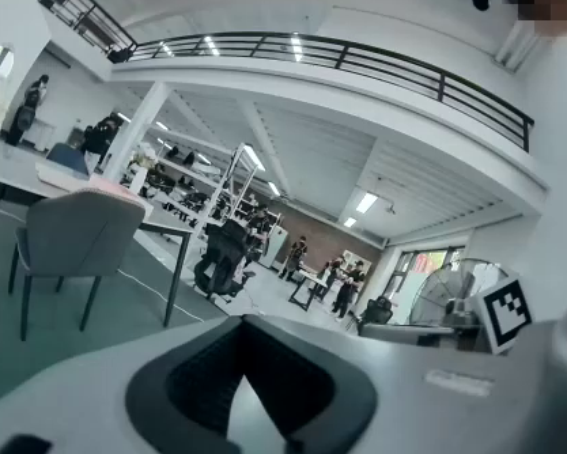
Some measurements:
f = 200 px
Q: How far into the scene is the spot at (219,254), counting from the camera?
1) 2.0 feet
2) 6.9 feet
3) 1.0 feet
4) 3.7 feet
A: 2
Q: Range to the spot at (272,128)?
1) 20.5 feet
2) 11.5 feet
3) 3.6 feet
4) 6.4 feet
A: 2
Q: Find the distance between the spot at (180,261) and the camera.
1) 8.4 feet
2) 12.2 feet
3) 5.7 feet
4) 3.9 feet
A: 4
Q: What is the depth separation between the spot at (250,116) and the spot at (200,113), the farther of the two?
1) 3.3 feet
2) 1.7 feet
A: 1
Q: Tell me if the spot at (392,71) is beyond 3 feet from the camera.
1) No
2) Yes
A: 2
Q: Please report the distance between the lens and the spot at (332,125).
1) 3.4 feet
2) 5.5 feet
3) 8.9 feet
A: 3
